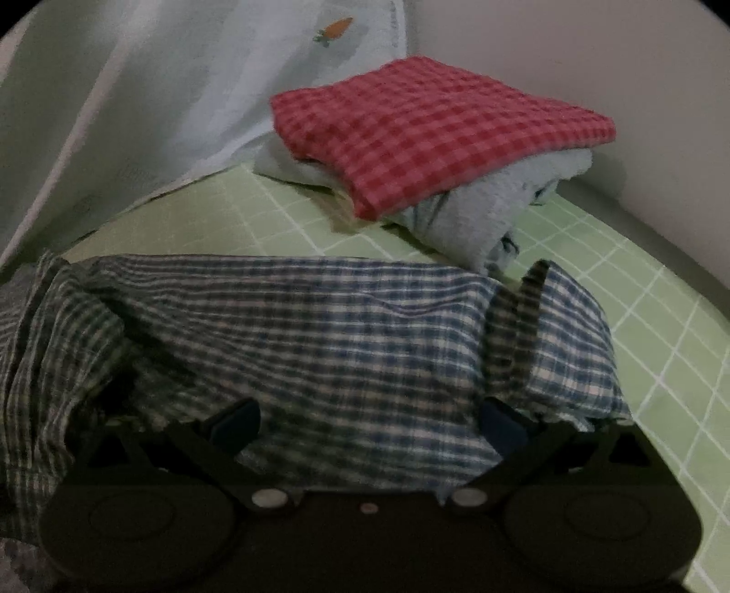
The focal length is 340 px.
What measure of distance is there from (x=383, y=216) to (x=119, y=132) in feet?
1.296

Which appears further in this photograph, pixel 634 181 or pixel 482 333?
pixel 634 181

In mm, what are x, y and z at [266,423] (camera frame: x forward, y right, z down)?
(155, -51, 53)

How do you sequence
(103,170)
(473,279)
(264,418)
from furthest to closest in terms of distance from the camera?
(103,170)
(473,279)
(264,418)

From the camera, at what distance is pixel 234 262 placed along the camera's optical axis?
9.73 inches

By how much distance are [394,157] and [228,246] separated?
16.8cm

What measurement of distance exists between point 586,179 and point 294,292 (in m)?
0.368

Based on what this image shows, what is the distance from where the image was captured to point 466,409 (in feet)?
0.501

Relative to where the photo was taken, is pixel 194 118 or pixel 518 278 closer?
pixel 518 278

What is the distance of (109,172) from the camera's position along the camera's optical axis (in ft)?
1.084

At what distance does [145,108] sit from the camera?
12.11 inches

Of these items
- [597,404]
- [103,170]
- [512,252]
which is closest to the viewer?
[597,404]

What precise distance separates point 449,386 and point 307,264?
5.02 inches

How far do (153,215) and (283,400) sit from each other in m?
0.334

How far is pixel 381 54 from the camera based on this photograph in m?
0.423

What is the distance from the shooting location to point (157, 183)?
1.265 ft

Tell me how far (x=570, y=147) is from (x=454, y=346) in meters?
0.183

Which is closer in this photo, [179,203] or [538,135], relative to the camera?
[538,135]

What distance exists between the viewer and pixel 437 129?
7.57 inches

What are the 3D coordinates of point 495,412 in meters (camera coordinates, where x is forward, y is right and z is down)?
(0.111, 0.045, 0.034)

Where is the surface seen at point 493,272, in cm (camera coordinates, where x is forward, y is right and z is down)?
(21.8, 8.3, -2.9)

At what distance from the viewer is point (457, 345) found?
166 millimetres

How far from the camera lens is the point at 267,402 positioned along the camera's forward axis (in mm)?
163
